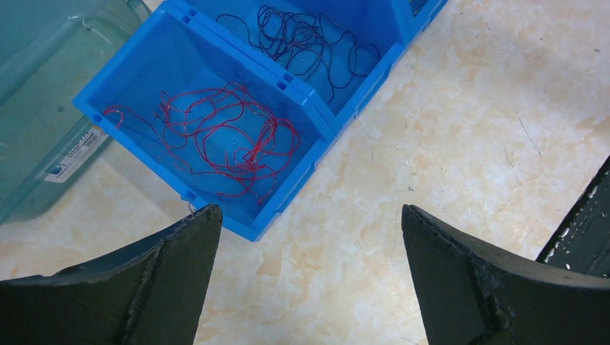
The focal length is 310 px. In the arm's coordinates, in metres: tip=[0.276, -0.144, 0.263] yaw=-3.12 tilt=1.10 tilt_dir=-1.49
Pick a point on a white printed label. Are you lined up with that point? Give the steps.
White printed label: pixel (90, 143)
Going straight down, the gripper lands at: (333, 233)
Offset right in the image ≈ -0.301 m
Offset up in the image ≈ 0.109 m
Image right, in the arm's axes = (cos(yaw), sin(yaw)) = (cos(-3.12), sin(-3.12)) = (-1.000, -0.022)
Image up, in the arm's axes = (-sin(yaw), cos(yaw)) = (0.022, -1.000)
Move = offset right · image right + offset up · image up = -0.301 · (-1.000, -0.022) + 0.109 · (0.022, -1.000) = (0.303, -0.102) m
Goal = tip + move = (0.276, -0.144) + (0.303, -0.102) = (0.579, -0.246) m
Length of the move = √(0.303² + (-0.102)²) = 0.320 m
Lined up (within 0.02 m)? 0.320 ≥ 0.02, so no
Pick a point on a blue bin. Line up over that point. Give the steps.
Blue bin: pixel (174, 59)
Going straight down, the gripper lands at: (333, 233)
Offset right in the image ≈ -0.191 m
Offset up in the image ≈ 0.211 m
Image right, in the arm's axes = (cos(yaw), sin(yaw)) = (cos(-3.12), sin(-3.12)) = (-1.000, -0.022)
Image up, in the arm's axes = (-sin(yaw), cos(yaw)) = (0.022, -1.000)
Move = offset right · image right + offset up · image up = -0.191 · (-1.000, -0.022) + 0.211 · (0.022, -1.000) = (0.196, -0.207) m
Goal = tip + move = (0.276, -0.144) + (0.196, -0.207) = (0.472, -0.351) m
Length of the move = √(0.196² + (-0.207)²) = 0.285 m
Lined up already (within 0.02 m)? 0.285 ≥ 0.02, so no
